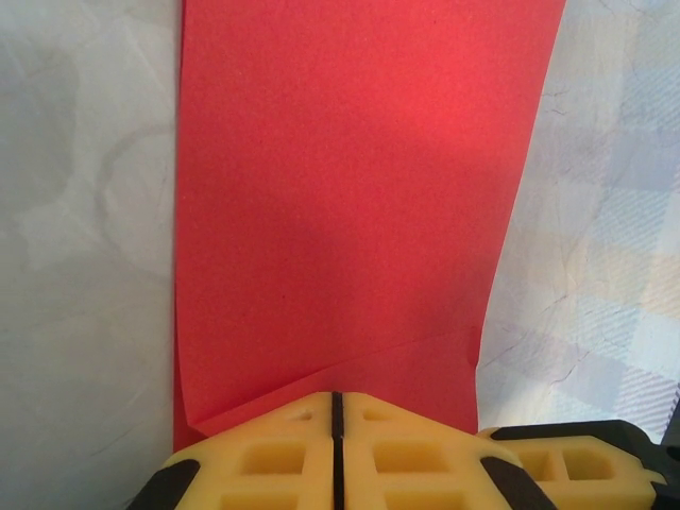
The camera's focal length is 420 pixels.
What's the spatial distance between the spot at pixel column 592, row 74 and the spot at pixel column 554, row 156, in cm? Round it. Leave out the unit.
4

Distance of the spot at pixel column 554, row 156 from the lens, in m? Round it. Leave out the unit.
0.14

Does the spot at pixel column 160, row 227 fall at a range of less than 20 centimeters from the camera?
Yes.

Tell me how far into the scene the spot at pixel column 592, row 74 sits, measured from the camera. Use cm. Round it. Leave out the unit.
15

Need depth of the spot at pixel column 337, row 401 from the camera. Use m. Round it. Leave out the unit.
0.08

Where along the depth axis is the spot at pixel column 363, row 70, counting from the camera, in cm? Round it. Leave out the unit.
8

